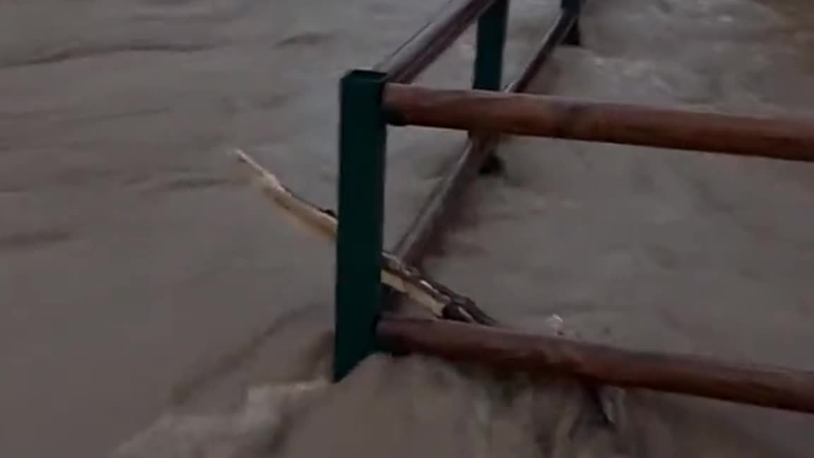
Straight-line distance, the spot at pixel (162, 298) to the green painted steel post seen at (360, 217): three feet.
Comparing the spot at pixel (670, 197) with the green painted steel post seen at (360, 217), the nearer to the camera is the green painted steel post seen at (360, 217).
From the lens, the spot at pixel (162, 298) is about seventeen feet away.
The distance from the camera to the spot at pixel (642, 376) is fifteen feet.
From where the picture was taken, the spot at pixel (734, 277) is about eighteen feet away.
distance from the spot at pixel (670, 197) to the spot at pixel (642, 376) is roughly five feet
